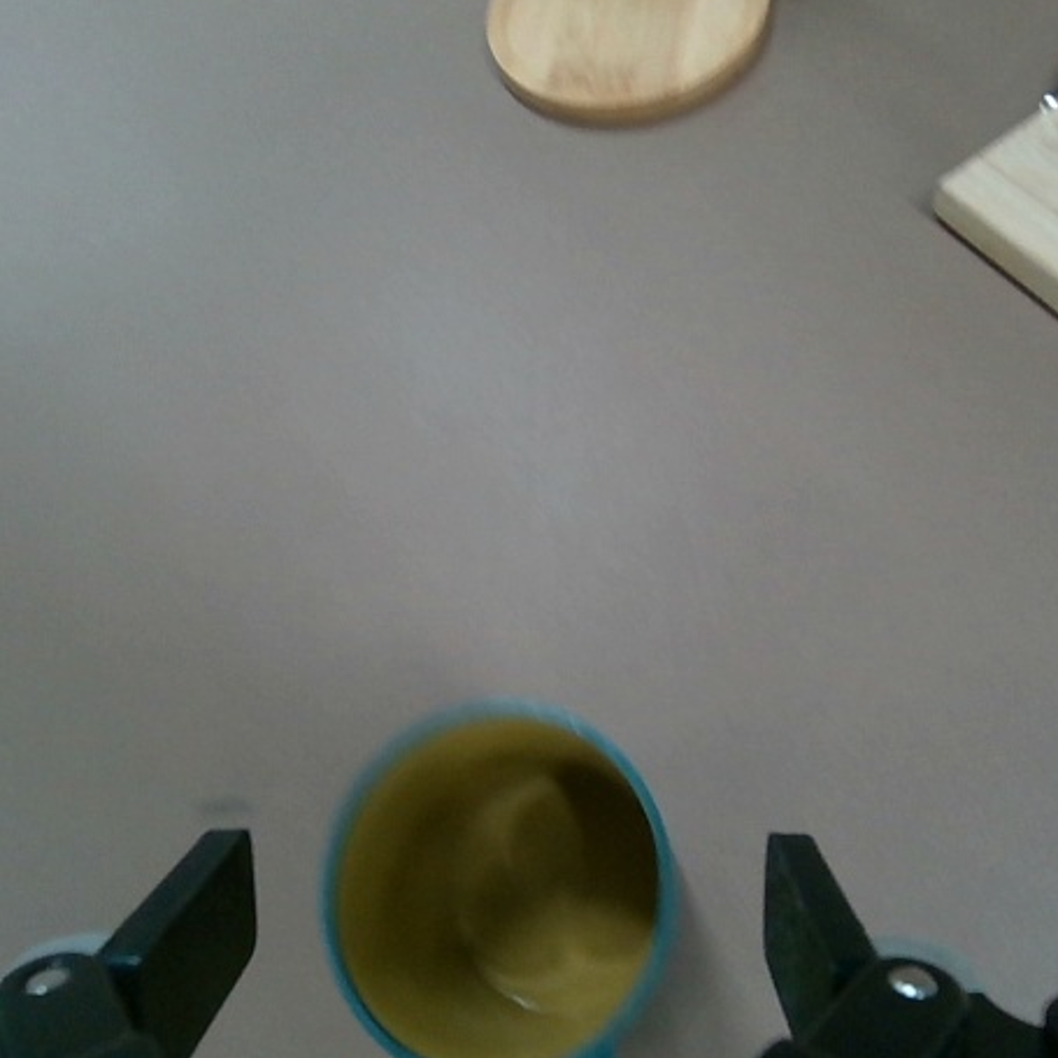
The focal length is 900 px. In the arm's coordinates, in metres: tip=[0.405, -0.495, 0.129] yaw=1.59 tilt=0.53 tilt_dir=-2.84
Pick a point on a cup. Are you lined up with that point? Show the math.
Cup: pixel (498, 891)
Going straight down, the gripper lands at: (603, 911)
Offset right in the picture ≈ -0.035 m
Offset up in the picture ≈ 0.007 m
Picture right, in the arm's axes = (cos(yaw), sin(yaw)) = (cos(1.59), sin(1.59)) = (-0.019, 1.000)
Picture up, in the arm's axes = (-sin(yaw), cos(yaw)) = (-1.000, -0.019)
Move = offset right × picture right + offset up × picture up = -0.035 × (-0.019, 1.000) + 0.007 × (-1.000, -0.019) = (-0.006, -0.035) m
Goal = tip + move = (0.405, -0.495) + (-0.006, -0.035) = (0.399, -0.530) m
Distance to move = √((-0.006)² + (-0.035)²) = 0.036 m
Lined up (within 0.02 m)? 0.036 ≥ 0.02, so no
